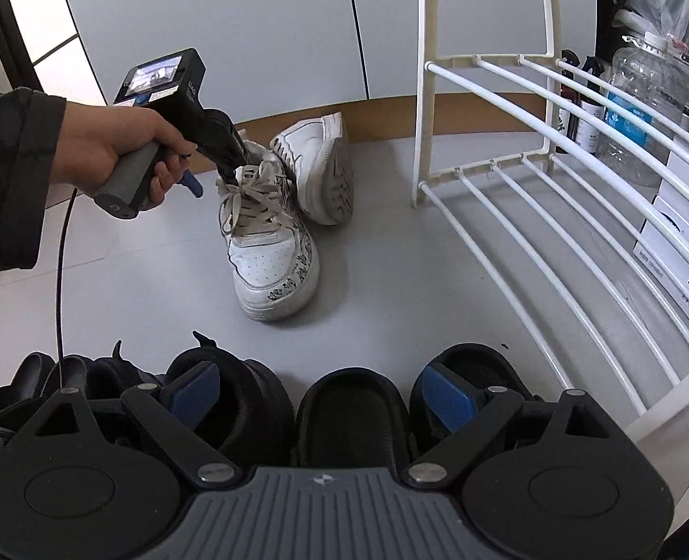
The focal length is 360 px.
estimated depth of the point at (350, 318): 39.8 cm.
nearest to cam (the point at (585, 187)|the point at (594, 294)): The point at (594, 294).
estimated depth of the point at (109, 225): 61.9 cm.
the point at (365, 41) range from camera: 50.7 cm.
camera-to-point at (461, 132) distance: 64.8 cm.
